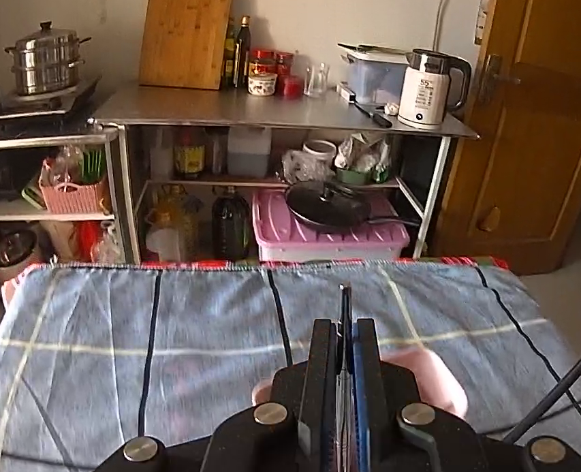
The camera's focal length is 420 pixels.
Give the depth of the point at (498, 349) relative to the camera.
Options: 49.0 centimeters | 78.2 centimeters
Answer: 49.0 centimeters
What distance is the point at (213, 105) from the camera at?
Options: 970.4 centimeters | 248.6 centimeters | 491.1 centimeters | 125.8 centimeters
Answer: 125.8 centimeters
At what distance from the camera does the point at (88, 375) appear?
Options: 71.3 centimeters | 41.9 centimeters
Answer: 41.9 centimeters
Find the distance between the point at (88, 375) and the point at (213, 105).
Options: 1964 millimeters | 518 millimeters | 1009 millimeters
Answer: 1009 millimeters
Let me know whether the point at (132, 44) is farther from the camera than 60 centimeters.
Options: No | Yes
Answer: Yes
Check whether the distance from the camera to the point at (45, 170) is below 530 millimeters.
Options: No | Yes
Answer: No
